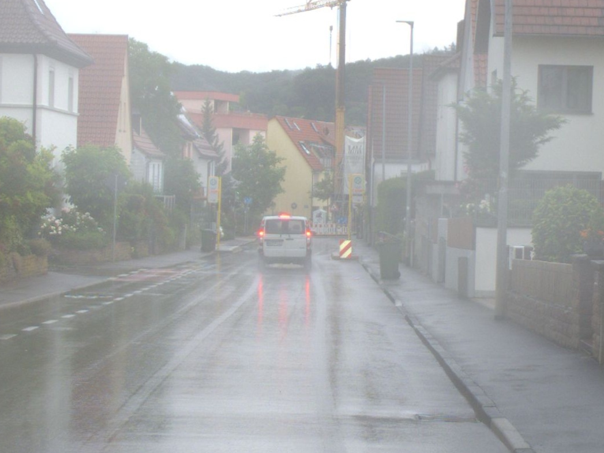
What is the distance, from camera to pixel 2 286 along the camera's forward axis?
3946 centimetres

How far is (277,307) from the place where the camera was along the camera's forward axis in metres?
67.3

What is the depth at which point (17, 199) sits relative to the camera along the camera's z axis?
43973 mm

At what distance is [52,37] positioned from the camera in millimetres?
65193

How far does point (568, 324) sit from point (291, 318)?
4290cm

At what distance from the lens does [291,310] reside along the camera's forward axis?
6736 cm

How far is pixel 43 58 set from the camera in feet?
215

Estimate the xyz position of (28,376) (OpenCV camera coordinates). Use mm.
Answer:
(-6047, 3304, 43622)

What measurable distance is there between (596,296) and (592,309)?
12.6 inches

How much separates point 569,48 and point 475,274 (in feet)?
47.0

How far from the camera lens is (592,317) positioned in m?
22.1

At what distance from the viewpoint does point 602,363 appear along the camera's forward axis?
1994cm

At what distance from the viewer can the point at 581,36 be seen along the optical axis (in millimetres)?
55351

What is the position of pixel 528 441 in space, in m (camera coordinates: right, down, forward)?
(1.53, 1.44, 13.43)

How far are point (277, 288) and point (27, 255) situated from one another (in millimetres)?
22029

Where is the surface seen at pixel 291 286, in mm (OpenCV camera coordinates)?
(-359, 2024, 67452)
